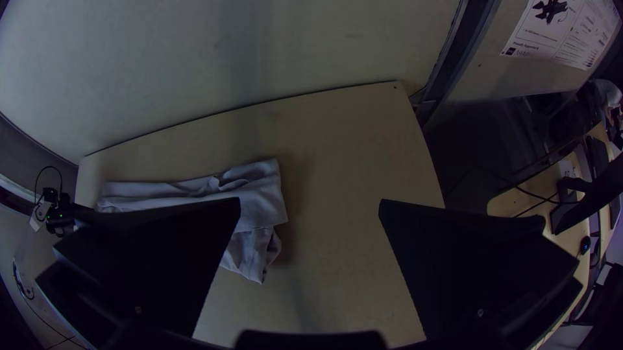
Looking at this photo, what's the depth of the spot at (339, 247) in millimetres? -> 380
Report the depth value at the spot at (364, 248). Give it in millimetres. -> 374
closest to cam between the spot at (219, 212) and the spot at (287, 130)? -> spot at (219, 212)
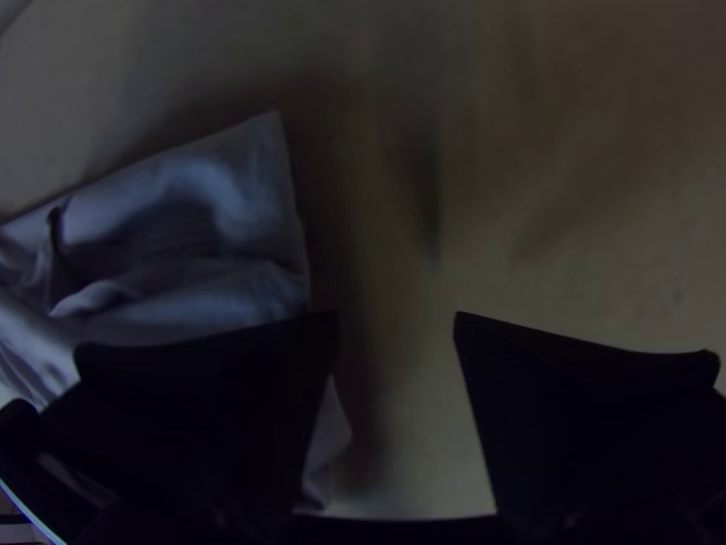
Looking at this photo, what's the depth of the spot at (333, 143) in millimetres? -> 117
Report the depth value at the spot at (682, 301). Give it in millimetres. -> 122
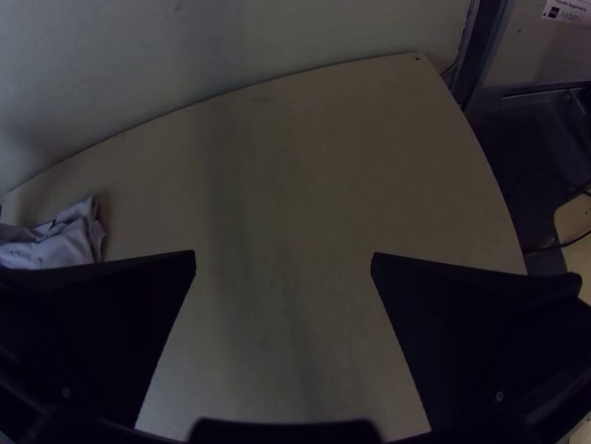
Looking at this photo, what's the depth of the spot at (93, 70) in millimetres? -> 337
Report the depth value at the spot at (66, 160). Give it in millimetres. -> 495
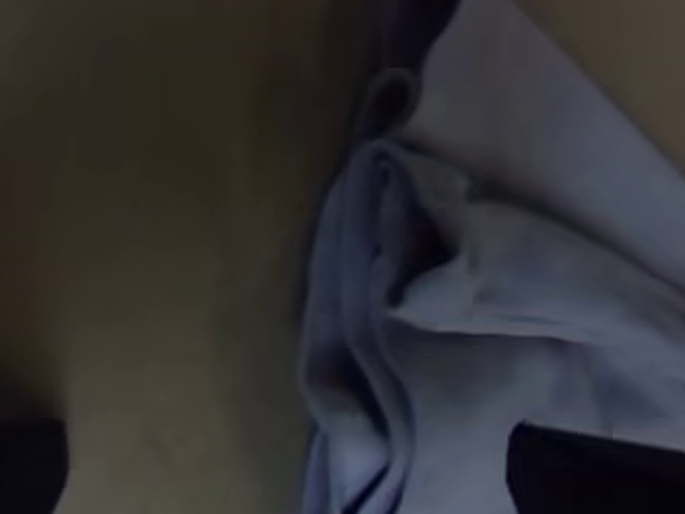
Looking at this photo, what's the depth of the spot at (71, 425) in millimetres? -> 114
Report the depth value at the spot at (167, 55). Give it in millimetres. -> 125
